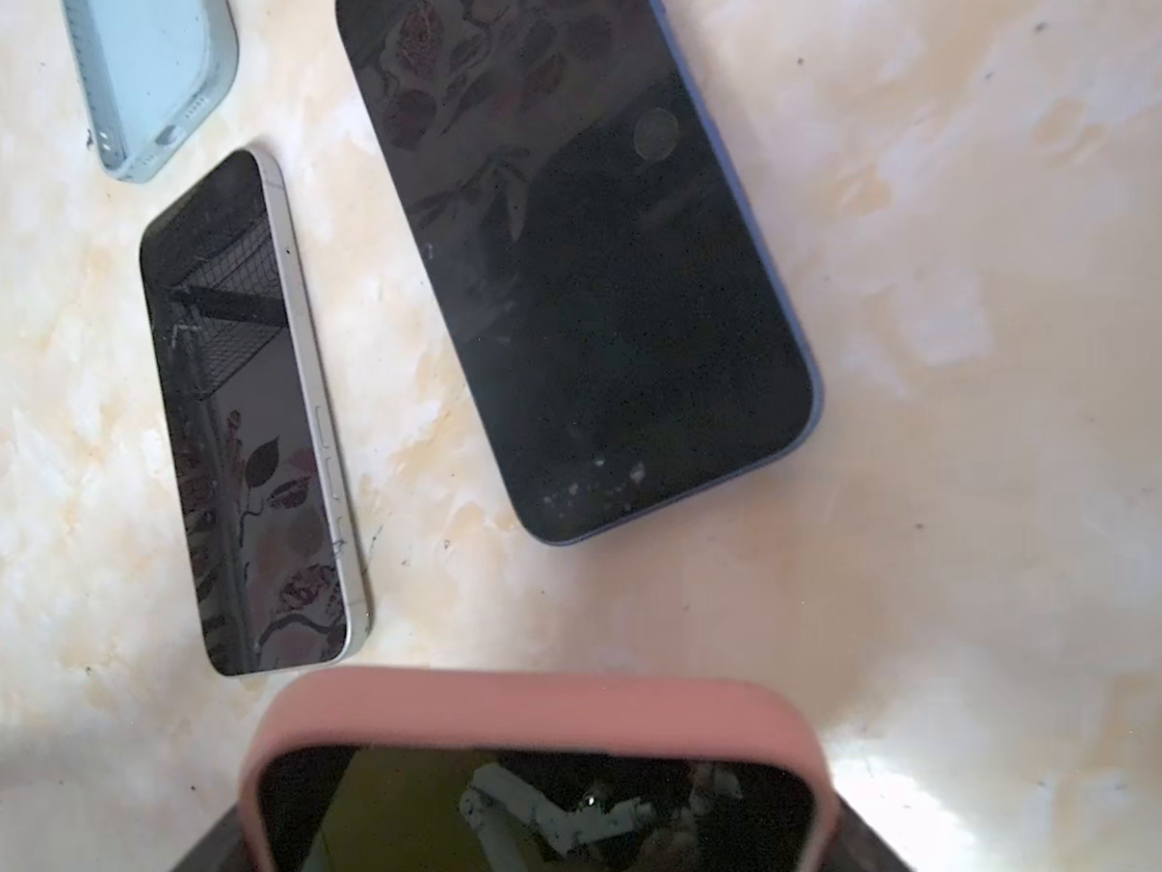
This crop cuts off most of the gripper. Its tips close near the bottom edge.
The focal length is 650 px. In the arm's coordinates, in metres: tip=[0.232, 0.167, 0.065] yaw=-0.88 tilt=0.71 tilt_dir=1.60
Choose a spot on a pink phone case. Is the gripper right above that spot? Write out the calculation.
Pink phone case: at (343, 706)
Where the gripper would land: (679, 703)
Offset right in the image ≈ -0.011 m
Offset up in the image ≈ 0.024 m
Image right, in the arm's axes = (cos(yaw), sin(yaw)) = (cos(-0.88), sin(-0.88)) = (0.637, -0.771)
Image up, in the arm's axes = (-sin(yaw), cos(yaw)) = (0.771, 0.637)
Move = offset right × image right + offset up × image up = -0.011 × (0.637, -0.771) + 0.024 × (0.771, 0.637) = (0.011, 0.024) m
Goal = tip + move = (0.232, 0.167) + (0.011, 0.024) = (0.243, 0.191) m
Distance to move = √(0.011² + 0.024²) = 0.026 m
Lined up (within 0.02 m)? 0.026 ≥ 0.02, so no
